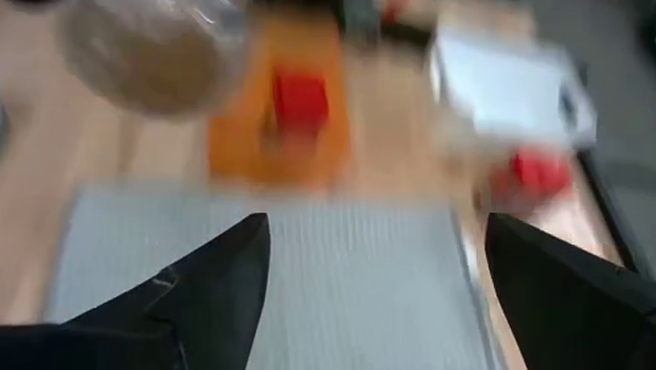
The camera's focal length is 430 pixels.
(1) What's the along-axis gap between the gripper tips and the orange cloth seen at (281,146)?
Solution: roughly 25.0 cm
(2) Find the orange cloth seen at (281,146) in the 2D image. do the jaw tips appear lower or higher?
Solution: lower
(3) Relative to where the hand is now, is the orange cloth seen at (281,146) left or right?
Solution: left
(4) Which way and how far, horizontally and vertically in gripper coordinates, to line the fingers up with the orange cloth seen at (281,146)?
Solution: 6.7 cm left and 6.0 cm down
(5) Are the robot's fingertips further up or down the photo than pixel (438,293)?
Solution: up
